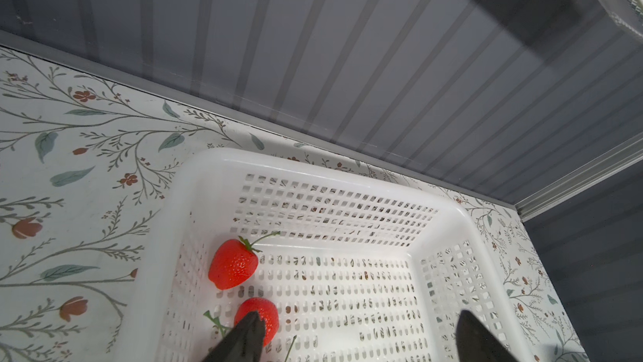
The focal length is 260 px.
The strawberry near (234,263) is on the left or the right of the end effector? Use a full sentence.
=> To reach the strawberry near (234,263), the hand has to go left.
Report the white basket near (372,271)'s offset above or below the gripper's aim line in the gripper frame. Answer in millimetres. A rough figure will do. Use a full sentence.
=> The TCP, moving up or down in the end effector's frame to center on the white basket near (372,271), needs to go 182 millimetres down.
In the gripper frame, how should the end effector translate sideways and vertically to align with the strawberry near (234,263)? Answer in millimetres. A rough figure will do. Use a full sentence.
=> The in-plane displacement from the gripper axis to the strawberry near (234,263) amounts to 114 millimetres left and 91 millimetres down.
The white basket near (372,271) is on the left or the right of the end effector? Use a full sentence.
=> To reach the white basket near (372,271), the hand has to go right.
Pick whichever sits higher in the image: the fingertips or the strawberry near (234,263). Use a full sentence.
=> The strawberry near (234,263) is higher in the image.
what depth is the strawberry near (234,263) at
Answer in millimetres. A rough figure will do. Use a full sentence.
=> The strawberry near (234,263) is at a depth of 244 millimetres.
